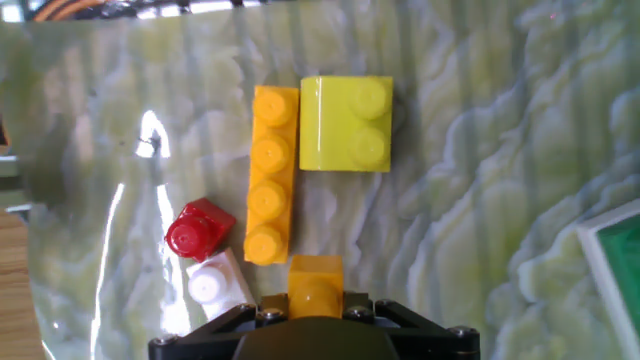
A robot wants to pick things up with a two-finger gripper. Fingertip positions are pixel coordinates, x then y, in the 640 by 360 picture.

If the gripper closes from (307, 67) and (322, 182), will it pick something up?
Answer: Yes

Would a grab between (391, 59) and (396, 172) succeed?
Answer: No

